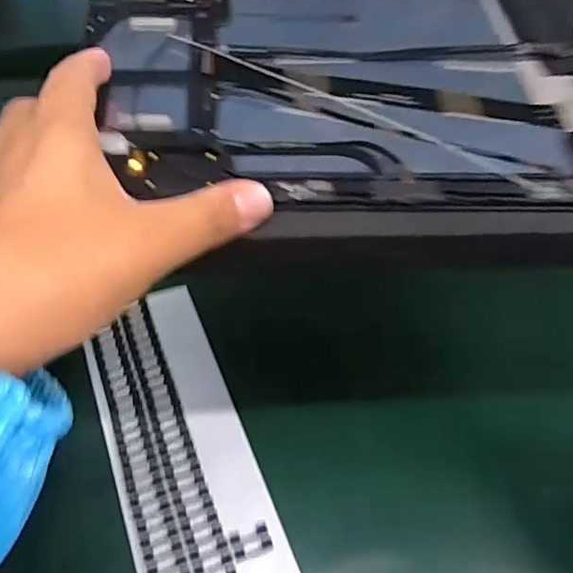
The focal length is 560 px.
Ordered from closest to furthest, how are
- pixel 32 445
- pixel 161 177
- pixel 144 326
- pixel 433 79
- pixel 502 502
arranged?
pixel 32 445, pixel 161 177, pixel 433 79, pixel 502 502, pixel 144 326

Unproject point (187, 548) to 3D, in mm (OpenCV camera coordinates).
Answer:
(-50, 129, 271)

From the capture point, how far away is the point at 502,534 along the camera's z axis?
30.2cm

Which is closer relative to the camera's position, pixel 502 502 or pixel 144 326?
pixel 502 502

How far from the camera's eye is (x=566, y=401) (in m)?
0.322

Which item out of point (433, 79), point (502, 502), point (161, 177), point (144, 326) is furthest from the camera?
point (144, 326)

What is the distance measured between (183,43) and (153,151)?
0.070 metres

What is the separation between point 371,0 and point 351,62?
5.5 centimetres

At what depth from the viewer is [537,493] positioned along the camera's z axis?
0.311 meters

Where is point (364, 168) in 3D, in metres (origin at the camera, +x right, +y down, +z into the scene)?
(0.028, -0.044, 0.212)

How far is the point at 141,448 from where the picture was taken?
301 millimetres

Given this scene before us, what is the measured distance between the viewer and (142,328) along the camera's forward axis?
347 mm

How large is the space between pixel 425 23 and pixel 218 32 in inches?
3.94

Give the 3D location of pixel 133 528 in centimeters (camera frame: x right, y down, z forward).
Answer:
(-7.8, 12.3, 27.5)

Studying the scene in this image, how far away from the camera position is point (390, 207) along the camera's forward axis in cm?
20.2

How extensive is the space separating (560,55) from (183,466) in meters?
0.269

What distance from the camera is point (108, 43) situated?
242 millimetres

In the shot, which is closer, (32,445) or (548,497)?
(32,445)

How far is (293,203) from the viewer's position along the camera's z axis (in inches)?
7.82

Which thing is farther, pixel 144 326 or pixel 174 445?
pixel 144 326

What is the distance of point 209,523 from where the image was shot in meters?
0.279

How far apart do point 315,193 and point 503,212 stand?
0.216 feet

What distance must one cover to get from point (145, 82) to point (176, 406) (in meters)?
0.178
